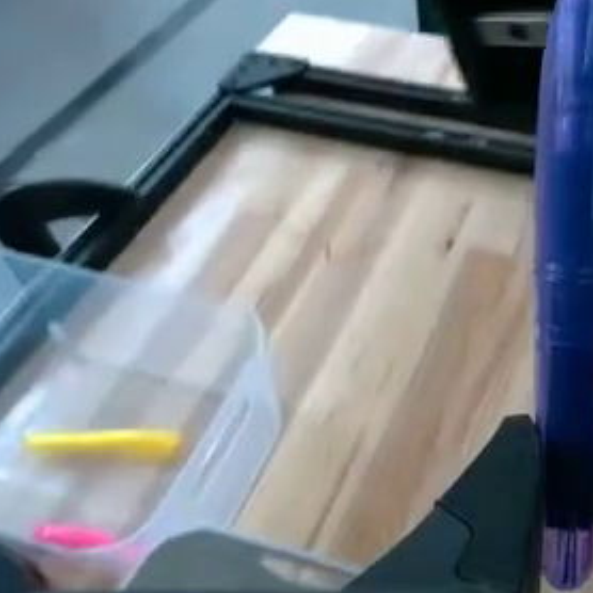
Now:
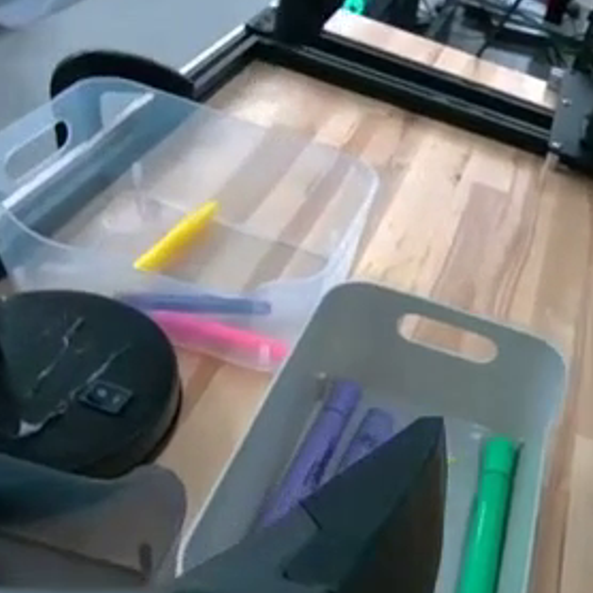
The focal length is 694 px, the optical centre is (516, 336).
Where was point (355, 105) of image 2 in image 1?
[339, 161]
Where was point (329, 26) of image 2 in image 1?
[319, 60]
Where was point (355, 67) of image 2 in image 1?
[341, 112]
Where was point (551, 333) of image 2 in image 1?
hidden
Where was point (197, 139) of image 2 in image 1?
[146, 259]
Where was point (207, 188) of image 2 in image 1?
[145, 327]
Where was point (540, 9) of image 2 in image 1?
out of view
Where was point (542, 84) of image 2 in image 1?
hidden
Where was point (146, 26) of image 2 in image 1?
[274, 17]
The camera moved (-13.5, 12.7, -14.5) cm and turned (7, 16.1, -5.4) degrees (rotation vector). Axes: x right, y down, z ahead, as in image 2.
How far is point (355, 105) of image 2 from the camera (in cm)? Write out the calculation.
Same point in image 1: (339, 161)
Lens distortion: small
Corrected for the turn = (339, 161) rotated by (-7, -16.1, 5.4) degrees = (133, 207)
Disparity in x = 133 − 355 = -222 px
Pixels from centre = 133 − 516 = -383 px
Depth = (focal length × move right − pixels from centre × move ahead) / disparity = (694 × (-13.5) − (-383) × (-14.5)) / (-222) = (-9369 − 5553.5) / (-222) = -14922.5 / (-222) = 67.2 cm
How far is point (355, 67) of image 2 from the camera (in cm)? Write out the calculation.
Same point in image 1: (341, 112)
Lens distortion: small
Corrected for the turn = (341, 112) rotated by (-7, -16.1, 5.4) degrees = (143, 157)
Disparity in x = 143 − 355 = -212 px
Pixels from centre = 143 − 516 = -373 px
Depth = (focal length × move right − pixels from centre × move ahead) / disparity = (694 × (-13.5) − (-373) × (-14.5)) / (-212) = (-9369 − 5408.5) / (-212) = -14777.5 / (-212) = 69.7 cm
